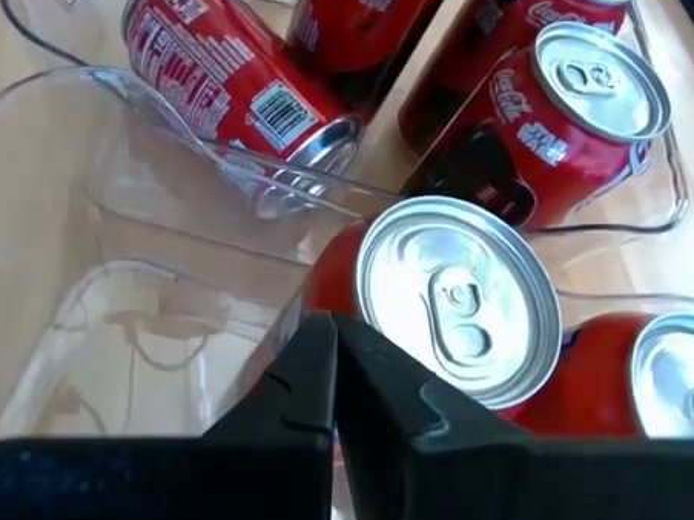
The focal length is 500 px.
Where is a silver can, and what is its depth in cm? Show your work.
Location: (458, 299)
Opposite edges: (370, 226), (556, 361)
Span in the image = √((556 − 370)² + (361 − 226)²) = 230 px
Physical span ≈ 5.8 cm
Depth = focal length × physical span / span in the image = 500 × 5.8 / 230 = 12.6 cm
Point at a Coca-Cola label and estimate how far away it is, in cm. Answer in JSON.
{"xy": [512, 103], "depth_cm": 18.5}
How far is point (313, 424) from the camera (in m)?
0.061
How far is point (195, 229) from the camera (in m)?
0.260
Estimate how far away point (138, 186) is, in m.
0.263
